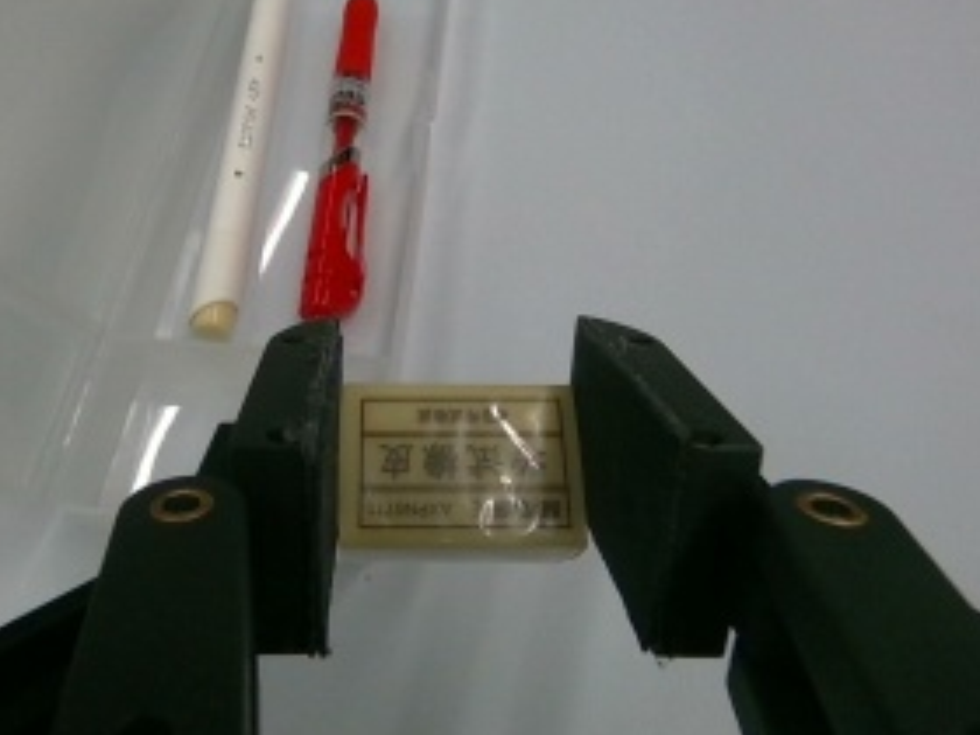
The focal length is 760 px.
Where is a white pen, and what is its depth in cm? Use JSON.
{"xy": [239, 134], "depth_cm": 22.6}
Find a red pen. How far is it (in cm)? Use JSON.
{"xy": [337, 173], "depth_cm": 21.6}
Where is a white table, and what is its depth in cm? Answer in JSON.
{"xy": [785, 173], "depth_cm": 21.9}
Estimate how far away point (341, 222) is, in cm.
20.8
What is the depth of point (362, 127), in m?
0.232
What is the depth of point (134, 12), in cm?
21.9
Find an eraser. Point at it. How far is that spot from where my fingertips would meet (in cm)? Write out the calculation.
Where the fingertips would meet: at (457, 379), depth ~ 11.4 cm
Eraser: at (460, 474), depth ~ 9.8 cm
Ahead = object depth - fingertip depth = 9.8 - 11.4 = -1.6 cm
Right of the fingertips ~ -0.1 cm
Down from the fingertips ~ 1.1 cm
Distance = sqrt(ahead**2 + right**2 + down**2) = sqrt((-1.6)**2 + (-0.1)**2 + 1.1**2) = 1.9 cm
